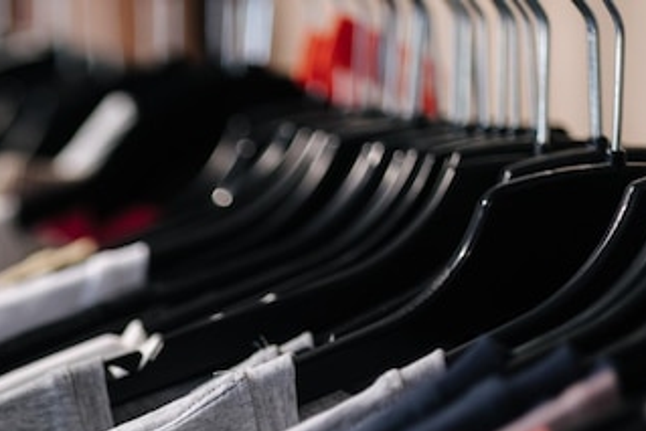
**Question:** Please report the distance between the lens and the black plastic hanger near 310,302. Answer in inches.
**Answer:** 39.1

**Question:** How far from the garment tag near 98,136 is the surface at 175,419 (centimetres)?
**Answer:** 48.4

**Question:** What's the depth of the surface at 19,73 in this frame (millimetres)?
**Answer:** 1518

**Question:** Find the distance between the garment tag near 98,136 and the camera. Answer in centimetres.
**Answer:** 138.4

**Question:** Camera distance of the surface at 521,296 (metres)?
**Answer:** 0.999

